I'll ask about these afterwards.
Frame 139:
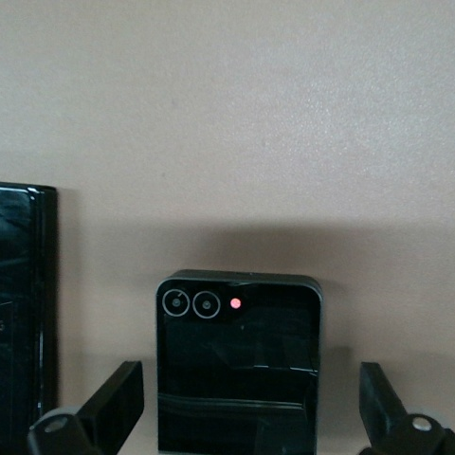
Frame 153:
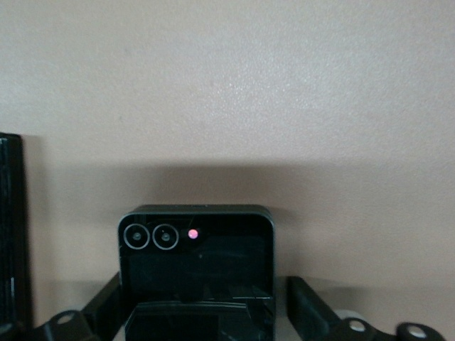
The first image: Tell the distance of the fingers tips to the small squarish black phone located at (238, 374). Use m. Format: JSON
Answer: {"answer_m": 0.010}
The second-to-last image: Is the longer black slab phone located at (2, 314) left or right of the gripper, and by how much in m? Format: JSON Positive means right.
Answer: {"right_m": -0.115}
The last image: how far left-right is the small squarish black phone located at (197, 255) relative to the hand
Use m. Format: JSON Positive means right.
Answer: {"right_m": -0.004}
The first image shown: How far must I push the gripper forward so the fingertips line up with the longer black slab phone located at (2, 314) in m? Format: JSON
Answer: {"answer_m": 0.005}
